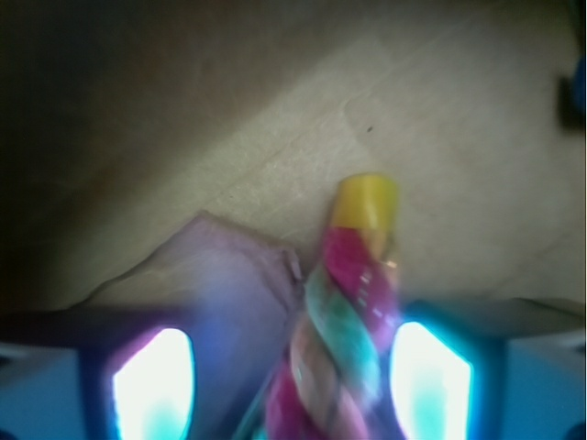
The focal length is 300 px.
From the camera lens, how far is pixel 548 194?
0.257 ft

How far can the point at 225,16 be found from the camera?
85 millimetres

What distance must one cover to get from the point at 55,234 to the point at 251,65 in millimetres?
79

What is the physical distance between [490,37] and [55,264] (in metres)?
0.148

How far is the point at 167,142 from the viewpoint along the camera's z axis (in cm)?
8.9

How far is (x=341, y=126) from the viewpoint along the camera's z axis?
0.277 ft

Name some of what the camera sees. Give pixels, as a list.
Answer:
- multicolored rope (344, 313)

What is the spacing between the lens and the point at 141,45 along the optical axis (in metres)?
0.086

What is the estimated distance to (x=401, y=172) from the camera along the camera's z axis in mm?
85

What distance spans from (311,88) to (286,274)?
0.053m

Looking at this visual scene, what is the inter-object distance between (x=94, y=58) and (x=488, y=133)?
118 mm

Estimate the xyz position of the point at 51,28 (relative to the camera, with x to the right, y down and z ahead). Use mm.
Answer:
(-72, -62, 86)

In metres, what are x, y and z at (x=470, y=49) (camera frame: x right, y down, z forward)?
(0.055, -0.050, 0.081)

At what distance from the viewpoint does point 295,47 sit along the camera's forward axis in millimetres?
83

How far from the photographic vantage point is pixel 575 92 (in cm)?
7.4
